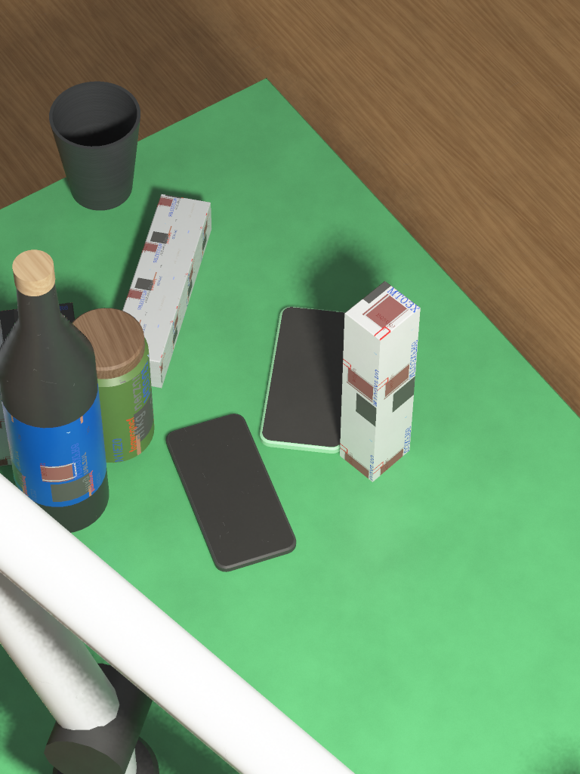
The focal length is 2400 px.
the camera and the cup near column 97, row 142 more than 9.5 ft apart? Answer yes or no.
=> no
Distance of the phone near column 230, row 493 from the lens?
=> Depth: 6 ft.
Depth to the point at column 223, row 147, please.
=> Close to 7 ft.
